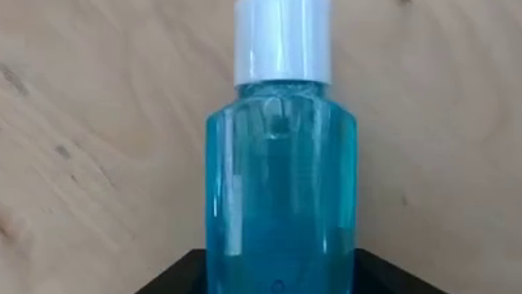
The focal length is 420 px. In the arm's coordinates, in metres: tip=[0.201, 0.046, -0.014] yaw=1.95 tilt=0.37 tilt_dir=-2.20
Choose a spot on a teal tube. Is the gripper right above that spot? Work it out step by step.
Teal tube: pixel (278, 243)
Where the gripper would land: (276, 263)
Error right in the image ≈ 0.002 m
Error up in the image ≈ 0.009 m
Image right, in the arm's axes = (cos(yaw), sin(yaw)) = (cos(1.95), sin(1.95)) = (-0.370, 0.929)
Image up, in the arm's axes = (-sin(yaw), cos(yaw)) = (-0.929, -0.370)
Move = error right × image right + error up × image up = 0.002 × (-0.370, 0.929) + 0.009 × (-0.929, -0.370) = (-0.009, -0.001) m
New position = tip + move = (0.201, 0.046) + (-0.009, -0.001) = (0.192, 0.045) m
Distance to move = √((-0.009)² + (-0.001)²) = 0.009 m
Lined up (within 0.02 m)? 0.009 < 0.02, so yes
